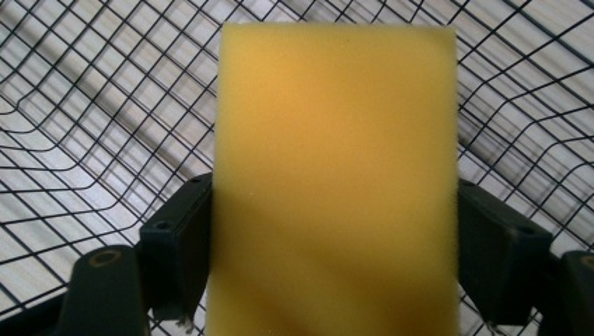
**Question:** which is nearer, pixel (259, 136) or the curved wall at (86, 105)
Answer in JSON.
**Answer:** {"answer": "pixel (259, 136)"}

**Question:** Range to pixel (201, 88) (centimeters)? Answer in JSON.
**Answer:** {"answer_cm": 13.9}

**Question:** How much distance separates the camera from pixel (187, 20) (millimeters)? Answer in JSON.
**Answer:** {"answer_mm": 141}

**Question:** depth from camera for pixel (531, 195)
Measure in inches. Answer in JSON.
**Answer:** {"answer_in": 5.1}

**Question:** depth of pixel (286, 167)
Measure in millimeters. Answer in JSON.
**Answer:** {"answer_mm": 82}

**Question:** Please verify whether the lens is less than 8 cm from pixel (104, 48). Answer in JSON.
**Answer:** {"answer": false}

